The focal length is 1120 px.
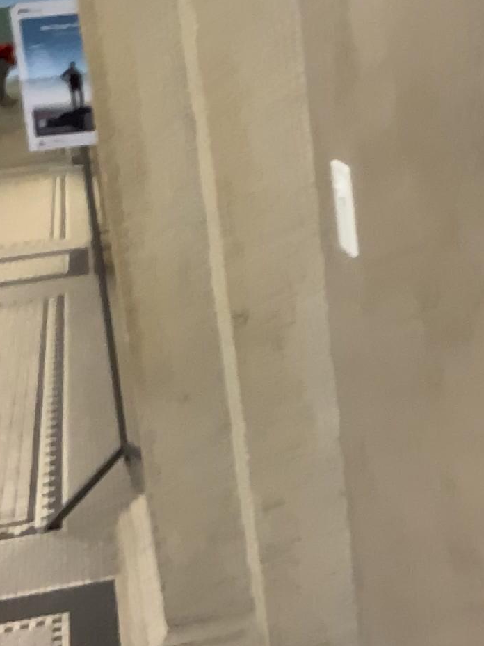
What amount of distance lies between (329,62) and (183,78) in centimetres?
41

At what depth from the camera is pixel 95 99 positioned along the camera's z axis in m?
1.96

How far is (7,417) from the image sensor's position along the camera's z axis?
4.25m

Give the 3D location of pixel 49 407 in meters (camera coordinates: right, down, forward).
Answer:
(-0.72, 0.31, 4.25)

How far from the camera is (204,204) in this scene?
78.3 inches

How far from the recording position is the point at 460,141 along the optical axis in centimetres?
117

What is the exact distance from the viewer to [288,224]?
1929 millimetres

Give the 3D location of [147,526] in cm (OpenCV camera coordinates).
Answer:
(-19, 40, 229)

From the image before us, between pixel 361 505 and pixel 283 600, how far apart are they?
28cm

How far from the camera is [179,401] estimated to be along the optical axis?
2169 millimetres

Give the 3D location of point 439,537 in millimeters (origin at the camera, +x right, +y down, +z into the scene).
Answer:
(263, 283, 1517)

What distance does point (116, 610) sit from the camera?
9.07 ft

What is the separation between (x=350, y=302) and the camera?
1.80 metres

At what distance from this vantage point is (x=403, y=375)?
1.56 m
